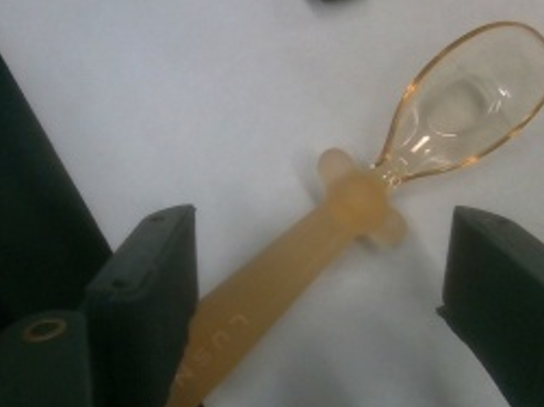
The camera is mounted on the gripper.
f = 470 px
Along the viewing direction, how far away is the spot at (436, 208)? 4.8 in
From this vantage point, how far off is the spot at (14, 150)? 7.4 in
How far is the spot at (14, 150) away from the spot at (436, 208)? 6.4 in
